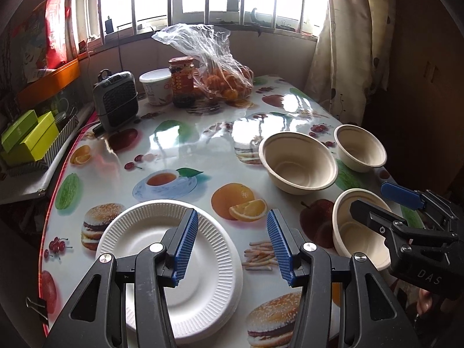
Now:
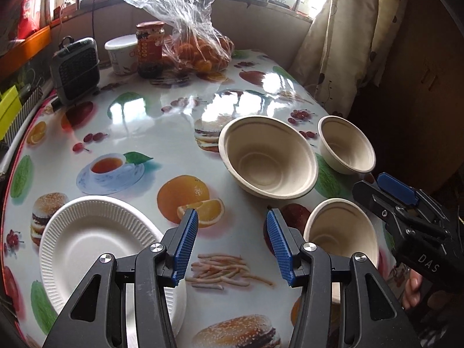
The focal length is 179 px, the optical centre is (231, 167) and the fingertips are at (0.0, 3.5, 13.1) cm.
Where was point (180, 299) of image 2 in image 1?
[237, 282]
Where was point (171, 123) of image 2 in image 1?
[213, 144]
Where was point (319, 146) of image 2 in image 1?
[338, 151]
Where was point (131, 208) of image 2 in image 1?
[194, 207]
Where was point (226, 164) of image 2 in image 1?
[268, 169]
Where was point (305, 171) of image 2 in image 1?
[327, 171]
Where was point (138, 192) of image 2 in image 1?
[194, 198]
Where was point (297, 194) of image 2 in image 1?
[323, 186]
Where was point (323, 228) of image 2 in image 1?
[347, 216]
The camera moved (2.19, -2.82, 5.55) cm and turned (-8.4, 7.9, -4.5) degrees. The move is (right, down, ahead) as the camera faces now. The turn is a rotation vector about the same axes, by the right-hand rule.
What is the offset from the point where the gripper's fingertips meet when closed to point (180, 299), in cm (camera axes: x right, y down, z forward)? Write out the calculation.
In image 1: (237, 282)
Lens distortion: too large to triangulate
Depth by eye ≈ 12.6 cm
Right of the camera ≈ -4.7 cm
Down from the camera ≈ 12.1 cm
Offset = (right, down, depth) - fingertips = (-4.7, 12.1, 12.6) - (0.0, 3.5, 13.1) = (-4.7, 8.6, -0.5) cm
Would closing now pinch that exact spot? no
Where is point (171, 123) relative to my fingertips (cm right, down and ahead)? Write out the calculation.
In image 1: (213, 144)
Lens distortion: too large to triangulate
Depth by eye ≈ 27.6 cm
Right of the camera ≈ -9.8 cm
Down from the camera ≈ -7.3 cm
Offset = (right, down, depth) - fingertips = (-9.8, -7.3, 27.6) - (0.0, 3.5, 13.1) = (-9.8, -10.8, 14.5) cm
Would closing now pinch that exact spot? no
